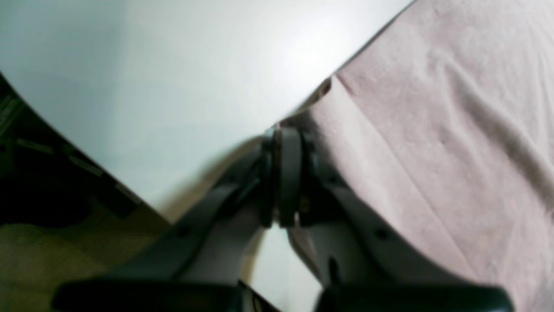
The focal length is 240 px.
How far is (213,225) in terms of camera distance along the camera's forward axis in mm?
66

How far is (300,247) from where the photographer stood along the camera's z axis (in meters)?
0.14

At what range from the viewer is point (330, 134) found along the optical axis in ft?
0.44

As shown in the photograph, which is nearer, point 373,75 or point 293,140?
point 293,140

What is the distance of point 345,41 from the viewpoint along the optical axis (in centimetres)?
13.2

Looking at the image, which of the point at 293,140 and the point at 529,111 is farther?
the point at 529,111

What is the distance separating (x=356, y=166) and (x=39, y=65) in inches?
6.43

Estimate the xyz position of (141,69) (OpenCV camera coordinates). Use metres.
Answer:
(-0.068, -0.043, 0.113)

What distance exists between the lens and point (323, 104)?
13.1cm

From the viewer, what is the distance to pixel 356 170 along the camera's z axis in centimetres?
14.0

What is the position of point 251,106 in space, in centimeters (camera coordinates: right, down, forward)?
(-1.6, -2.7, 12.4)

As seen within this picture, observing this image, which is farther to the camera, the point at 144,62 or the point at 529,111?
the point at 529,111

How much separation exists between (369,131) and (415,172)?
4.4 centimetres

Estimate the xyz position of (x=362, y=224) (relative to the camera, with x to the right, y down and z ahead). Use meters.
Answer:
(0.023, 0.019, 0.067)

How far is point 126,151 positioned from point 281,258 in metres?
0.10

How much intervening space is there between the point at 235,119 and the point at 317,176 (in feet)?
0.19

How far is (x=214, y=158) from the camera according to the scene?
0.402ft

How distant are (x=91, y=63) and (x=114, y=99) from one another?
0.061 feet

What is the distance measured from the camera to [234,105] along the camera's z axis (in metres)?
0.12

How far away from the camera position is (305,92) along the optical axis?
5.06 inches

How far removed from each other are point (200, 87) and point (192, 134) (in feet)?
0.08
